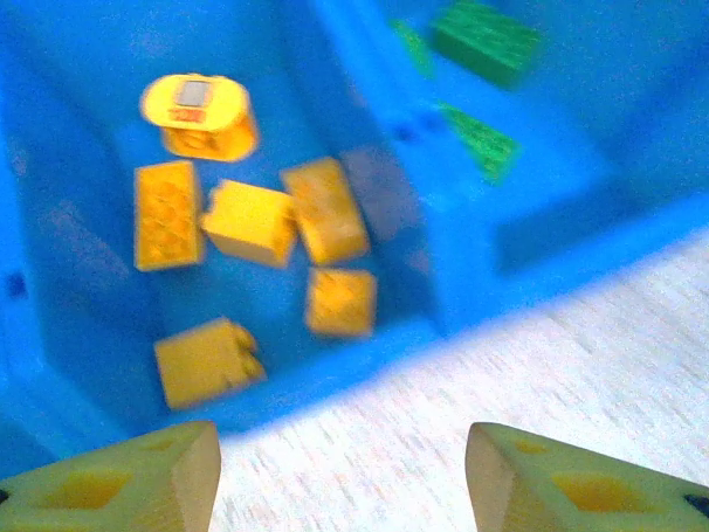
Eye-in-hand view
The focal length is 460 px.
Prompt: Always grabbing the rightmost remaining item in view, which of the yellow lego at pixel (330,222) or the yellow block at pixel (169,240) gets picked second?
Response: The yellow block.

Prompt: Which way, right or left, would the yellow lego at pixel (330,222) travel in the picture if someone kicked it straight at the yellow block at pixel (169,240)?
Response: Left.

